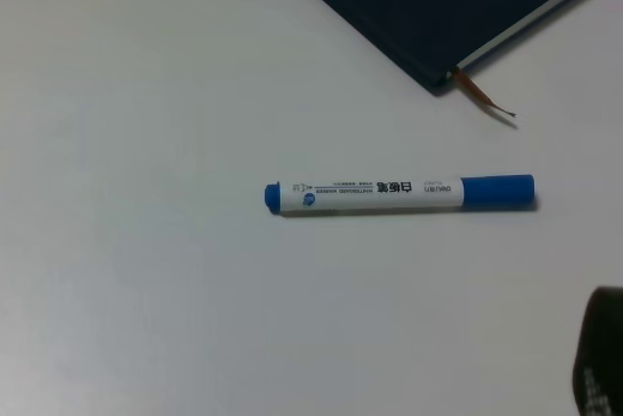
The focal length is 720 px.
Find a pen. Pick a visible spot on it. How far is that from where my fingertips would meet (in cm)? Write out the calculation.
Where the fingertips would meet: at (265, 352), depth ≈ 12.4 cm
Pen: at (483, 193), depth ≈ 38.5 cm
Ahead = object depth - fingertip depth = 38.5 - 12.4 = 26.1 cm
Right of the fingertips ≈ 12.2 cm
Down from the fingertips ≈ -2.0 cm
Straight-line distance = √(ahead² + right² + down²) = √(26.1² + 12.2² + (-2.0)²) = 28.9 cm
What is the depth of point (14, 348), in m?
0.107
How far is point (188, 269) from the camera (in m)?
0.372
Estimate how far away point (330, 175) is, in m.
0.404
